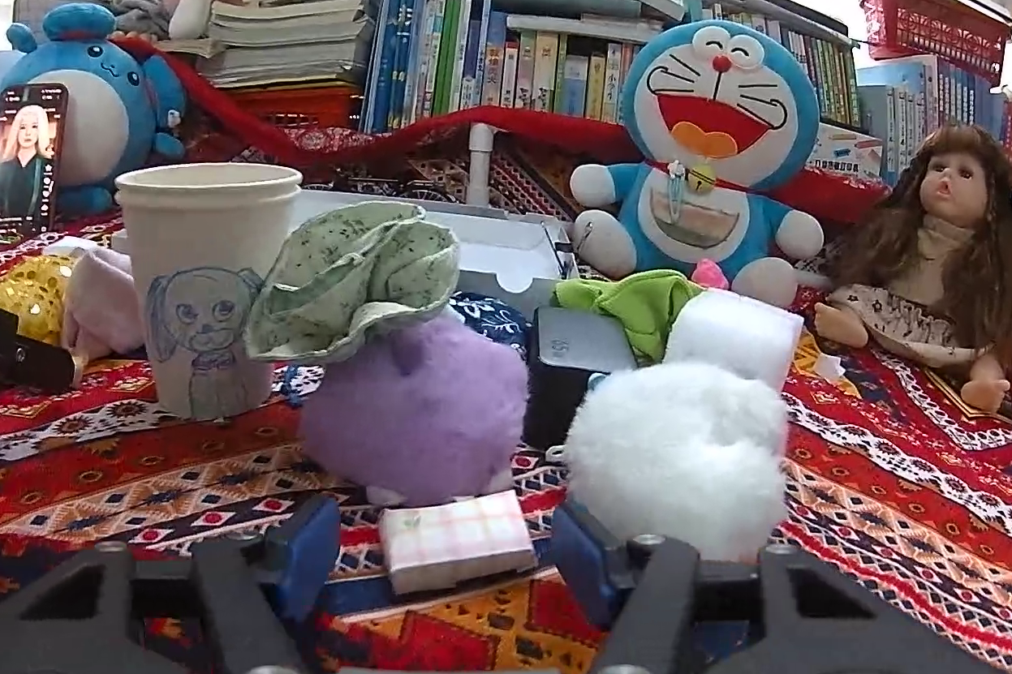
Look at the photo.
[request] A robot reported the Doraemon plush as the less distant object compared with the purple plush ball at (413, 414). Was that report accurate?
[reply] no
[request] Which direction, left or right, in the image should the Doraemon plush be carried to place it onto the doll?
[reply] right
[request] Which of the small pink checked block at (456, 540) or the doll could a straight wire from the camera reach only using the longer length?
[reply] the doll
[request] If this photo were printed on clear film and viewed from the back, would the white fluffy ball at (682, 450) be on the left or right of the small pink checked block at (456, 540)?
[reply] left
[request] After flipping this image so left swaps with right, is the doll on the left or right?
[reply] left
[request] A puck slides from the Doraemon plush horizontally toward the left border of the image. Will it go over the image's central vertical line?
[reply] yes
